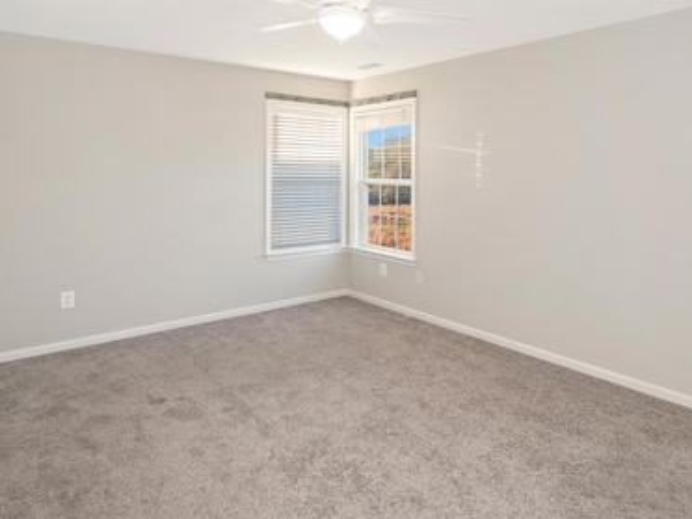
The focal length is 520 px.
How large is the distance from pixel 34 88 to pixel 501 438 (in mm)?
3975

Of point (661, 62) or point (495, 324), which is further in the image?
point (495, 324)

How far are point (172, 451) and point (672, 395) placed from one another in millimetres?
2951

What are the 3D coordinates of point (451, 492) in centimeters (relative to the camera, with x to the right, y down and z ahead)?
(47, 102, 238)

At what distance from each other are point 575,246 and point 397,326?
5.75 feet

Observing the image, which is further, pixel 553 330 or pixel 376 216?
pixel 376 216

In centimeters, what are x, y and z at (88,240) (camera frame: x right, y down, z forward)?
(-206, -16, 421)

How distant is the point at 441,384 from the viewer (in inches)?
139

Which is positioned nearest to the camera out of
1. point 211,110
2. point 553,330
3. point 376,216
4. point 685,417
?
point 685,417

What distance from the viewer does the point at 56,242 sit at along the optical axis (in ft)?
13.4

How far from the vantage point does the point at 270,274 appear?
5.29 metres

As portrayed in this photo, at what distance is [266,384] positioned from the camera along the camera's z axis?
355cm

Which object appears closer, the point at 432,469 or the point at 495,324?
the point at 432,469

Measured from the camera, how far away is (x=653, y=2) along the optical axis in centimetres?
286

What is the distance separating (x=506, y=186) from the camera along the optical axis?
4.10 metres

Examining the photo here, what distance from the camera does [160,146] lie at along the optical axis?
444 cm

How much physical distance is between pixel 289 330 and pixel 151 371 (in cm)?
127

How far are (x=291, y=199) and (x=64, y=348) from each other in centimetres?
242

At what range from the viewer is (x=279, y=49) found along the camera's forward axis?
4084 mm

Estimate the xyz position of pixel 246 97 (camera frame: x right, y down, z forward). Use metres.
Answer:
(-0.95, -1.56, 4.88)

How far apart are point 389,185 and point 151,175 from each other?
2.33 m

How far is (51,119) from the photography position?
3.91 metres

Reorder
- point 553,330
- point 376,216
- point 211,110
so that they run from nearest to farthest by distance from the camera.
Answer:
point 553,330
point 211,110
point 376,216
